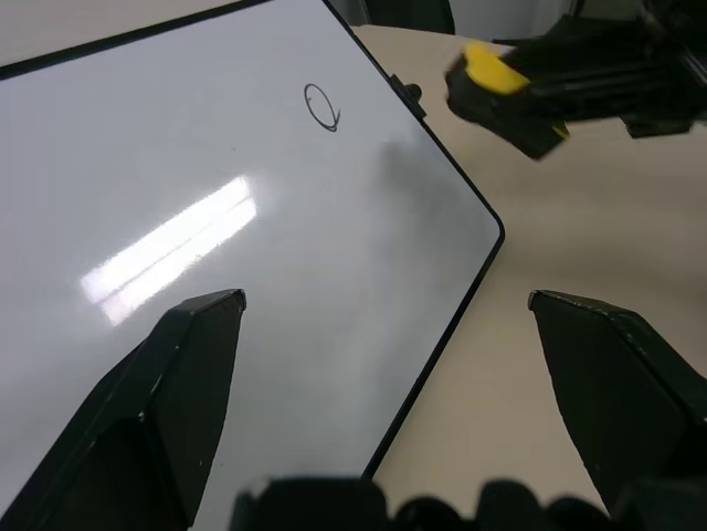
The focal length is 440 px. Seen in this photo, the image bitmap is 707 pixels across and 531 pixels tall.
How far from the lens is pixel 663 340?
7.1 cm

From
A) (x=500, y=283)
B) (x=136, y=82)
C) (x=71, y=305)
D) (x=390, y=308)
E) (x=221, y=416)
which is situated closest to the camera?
(x=221, y=416)

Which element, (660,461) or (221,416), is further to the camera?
(221,416)

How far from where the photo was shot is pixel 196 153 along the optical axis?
0.581 feet

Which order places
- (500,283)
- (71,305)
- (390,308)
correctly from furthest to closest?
(500,283), (390,308), (71,305)

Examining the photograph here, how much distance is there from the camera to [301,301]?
18.3 cm

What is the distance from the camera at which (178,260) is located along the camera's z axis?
0.159 metres

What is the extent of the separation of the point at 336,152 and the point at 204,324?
0.533ft

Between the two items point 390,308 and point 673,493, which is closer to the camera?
point 673,493

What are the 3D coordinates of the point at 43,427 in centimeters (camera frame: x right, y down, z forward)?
(-8.7, 4.5, 12.1)

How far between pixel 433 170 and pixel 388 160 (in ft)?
0.119

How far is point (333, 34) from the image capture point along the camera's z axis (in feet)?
0.840

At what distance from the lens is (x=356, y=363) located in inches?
7.42

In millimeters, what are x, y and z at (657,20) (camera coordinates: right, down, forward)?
(127, -103, 180)

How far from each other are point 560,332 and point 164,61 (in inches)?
7.23

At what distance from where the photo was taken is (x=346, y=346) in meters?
0.188

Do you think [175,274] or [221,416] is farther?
[175,274]

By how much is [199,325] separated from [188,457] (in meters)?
0.021

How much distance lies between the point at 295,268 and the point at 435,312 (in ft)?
0.269

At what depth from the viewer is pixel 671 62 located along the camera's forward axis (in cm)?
18.0

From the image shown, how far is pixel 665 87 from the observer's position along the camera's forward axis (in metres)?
0.184

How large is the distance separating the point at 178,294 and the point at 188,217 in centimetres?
3.1

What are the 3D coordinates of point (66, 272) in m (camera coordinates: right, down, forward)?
(-0.091, 0.002, 0.137)
